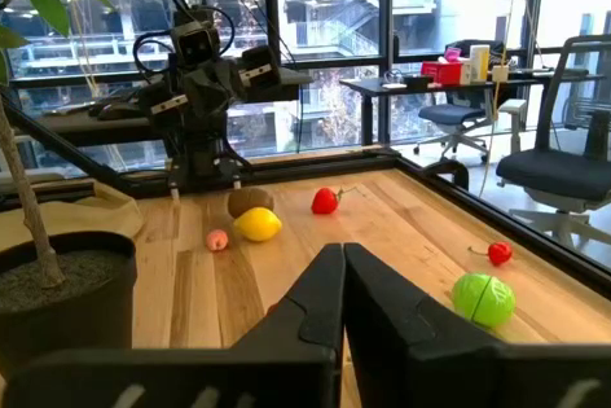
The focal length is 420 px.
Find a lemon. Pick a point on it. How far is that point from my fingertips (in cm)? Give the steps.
Where the fingertips would meet: pixel (348, 260), depth ≈ 10.9 cm
Lemon: pixel (256, 224), depth ≈ 51.4 cm
Forward = object depth − fingertip depth = 51.4 − 10.9 = 40.5 cm
Right of the fingertips ≈ -7.3 cm
Down from the fingertips ≈ 2.5 cm
Straight-line distance = √(forward² + right² + down²) = √(40.5² + (-7.3)² + 2.5²) = 41.2 cm
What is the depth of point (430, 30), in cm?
366.9
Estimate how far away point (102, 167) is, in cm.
68.9
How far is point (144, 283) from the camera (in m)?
0.458
